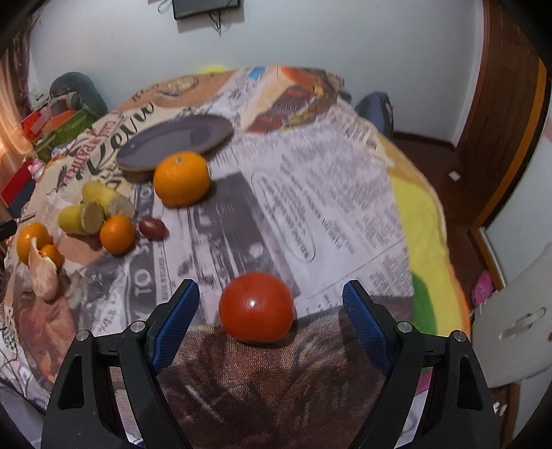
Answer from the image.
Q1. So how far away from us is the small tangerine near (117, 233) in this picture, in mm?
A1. Roughly 156 mm

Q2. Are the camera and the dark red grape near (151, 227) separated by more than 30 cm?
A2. No

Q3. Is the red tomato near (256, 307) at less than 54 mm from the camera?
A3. No

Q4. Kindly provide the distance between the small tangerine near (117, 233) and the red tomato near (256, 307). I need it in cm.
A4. Roughly 14.1 cm

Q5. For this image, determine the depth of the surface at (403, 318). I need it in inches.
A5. Roughly 5.2 in

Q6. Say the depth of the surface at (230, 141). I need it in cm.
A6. Roughly 29.1 cm

